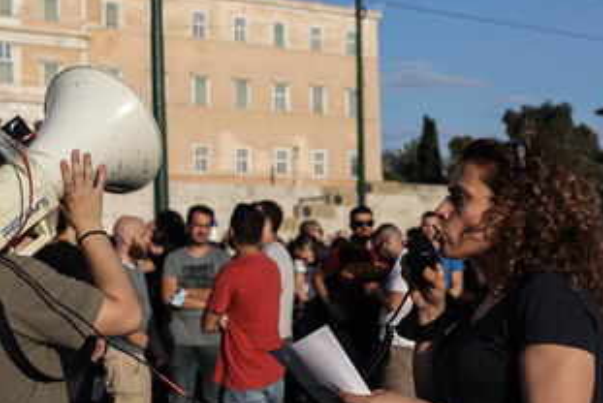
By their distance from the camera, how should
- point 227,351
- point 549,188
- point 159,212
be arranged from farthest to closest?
1. point 159,212
2. point 227,351
3. point 549,188

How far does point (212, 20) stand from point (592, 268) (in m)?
51.7

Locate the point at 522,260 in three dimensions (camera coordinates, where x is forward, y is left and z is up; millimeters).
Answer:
(2219, -532, -142)

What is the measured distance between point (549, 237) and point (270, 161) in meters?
52.5

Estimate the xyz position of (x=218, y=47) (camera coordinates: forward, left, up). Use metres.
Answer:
(52.49, 4.91, 9.08)

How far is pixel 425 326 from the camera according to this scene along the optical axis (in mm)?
2569

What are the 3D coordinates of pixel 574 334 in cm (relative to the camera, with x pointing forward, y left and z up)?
(206, -61, -30)

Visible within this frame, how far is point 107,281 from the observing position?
2470 mm

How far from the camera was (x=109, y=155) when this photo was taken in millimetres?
2493

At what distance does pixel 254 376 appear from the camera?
549 centimetres

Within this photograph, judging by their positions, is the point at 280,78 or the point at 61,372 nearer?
the point at 61,372

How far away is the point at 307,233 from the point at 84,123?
832cm

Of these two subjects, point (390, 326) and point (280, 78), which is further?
point (280, 78)

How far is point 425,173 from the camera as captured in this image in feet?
228

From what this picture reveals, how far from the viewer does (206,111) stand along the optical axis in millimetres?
52127

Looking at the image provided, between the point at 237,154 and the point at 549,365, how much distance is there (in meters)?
51.6

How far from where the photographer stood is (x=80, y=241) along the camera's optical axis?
2.41 meters

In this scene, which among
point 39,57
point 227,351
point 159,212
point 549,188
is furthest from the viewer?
point 39,57

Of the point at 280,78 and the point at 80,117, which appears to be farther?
the point at 280,78

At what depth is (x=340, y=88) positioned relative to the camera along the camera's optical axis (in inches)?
2259

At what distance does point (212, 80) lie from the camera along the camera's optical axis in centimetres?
5251

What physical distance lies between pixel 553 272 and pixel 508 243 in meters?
0.13

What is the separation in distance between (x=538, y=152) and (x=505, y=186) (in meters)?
0.12
